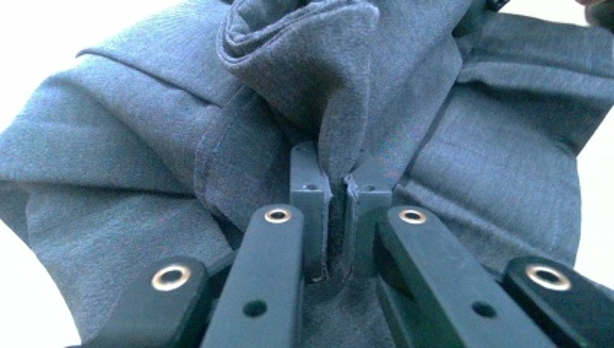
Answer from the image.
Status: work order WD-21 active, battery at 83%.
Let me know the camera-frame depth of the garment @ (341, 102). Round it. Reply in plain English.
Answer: The garment @ (341, 102) is at a depth of 9cm.
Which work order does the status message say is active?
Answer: The active work order is WD-21.
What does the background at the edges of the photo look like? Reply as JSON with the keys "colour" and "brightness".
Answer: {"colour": "white", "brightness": "very bright"}
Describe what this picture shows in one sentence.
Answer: A dark robot gripper is pinching a fold of crumpled blue-grey fabric against a bright white background.
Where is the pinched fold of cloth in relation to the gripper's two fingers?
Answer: The pinched fold of cloth is between the gripper's two fingers.
